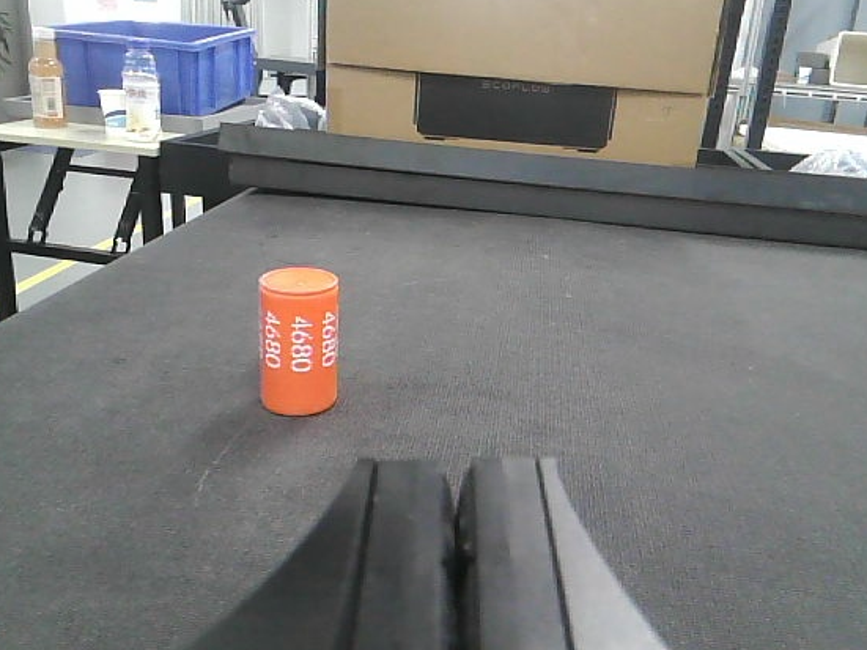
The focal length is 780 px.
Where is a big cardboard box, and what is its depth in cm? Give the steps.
Location: (524, 57)
Edge pixels: (326, 43), (712, 72)
Span in pixels = sqrt((712 - 326)**2 + (72 - 43)**2) = 387 px
Real span ~ 46.5 cm
Depth = focal length * real span / span in pixels = 780 * 46.5 / 387 = 93.7 cm
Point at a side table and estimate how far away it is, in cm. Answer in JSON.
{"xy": [51, 137], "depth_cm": 151.0}
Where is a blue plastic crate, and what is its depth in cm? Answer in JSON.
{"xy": [192, 74], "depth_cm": 161.9}
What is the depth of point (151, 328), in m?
0.580
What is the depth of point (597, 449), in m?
0.457
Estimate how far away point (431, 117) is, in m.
0.974
